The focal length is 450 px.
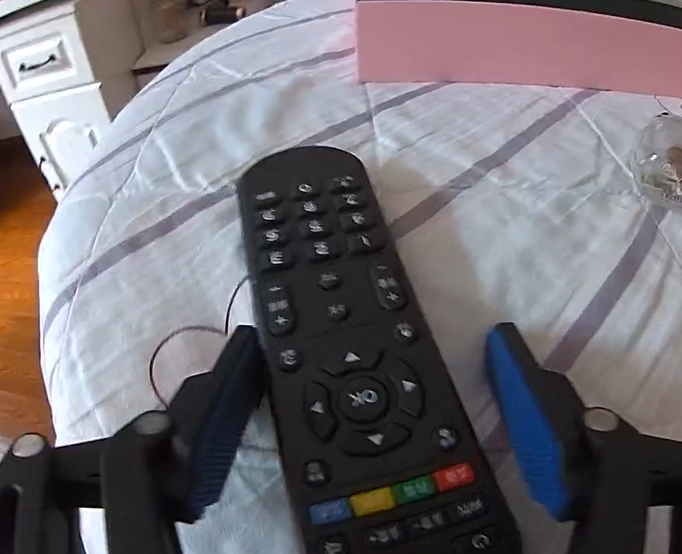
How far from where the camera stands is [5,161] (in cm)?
150.2

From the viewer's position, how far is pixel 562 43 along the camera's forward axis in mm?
194

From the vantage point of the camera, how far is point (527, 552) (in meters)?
0.082

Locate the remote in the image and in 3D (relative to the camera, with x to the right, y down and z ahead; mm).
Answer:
(361, 373), at (4, 23, 104)

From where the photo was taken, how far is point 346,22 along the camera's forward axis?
0.277 metres

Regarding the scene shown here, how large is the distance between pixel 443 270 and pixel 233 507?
0.298 feet

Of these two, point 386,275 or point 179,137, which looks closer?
point 386,275

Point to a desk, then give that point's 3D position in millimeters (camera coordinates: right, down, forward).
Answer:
[40, 45], at (-665, -466, 712)

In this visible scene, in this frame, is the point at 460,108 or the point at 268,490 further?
the point at 460,108

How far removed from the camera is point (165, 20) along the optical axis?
0.945 meters

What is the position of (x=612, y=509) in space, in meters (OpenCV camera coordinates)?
(0.040, 0.038, 0.053)

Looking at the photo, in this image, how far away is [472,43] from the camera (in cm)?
20.0

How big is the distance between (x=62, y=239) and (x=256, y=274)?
0.311 ft

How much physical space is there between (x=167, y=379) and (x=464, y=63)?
0.202 metres

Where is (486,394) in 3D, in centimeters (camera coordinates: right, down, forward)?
(3.7, 3.1, 10.9)

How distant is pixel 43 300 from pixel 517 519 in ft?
0.547

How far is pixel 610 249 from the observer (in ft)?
0.445

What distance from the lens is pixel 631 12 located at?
0.568ft

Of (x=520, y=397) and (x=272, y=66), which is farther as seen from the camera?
(x=272, y=66)
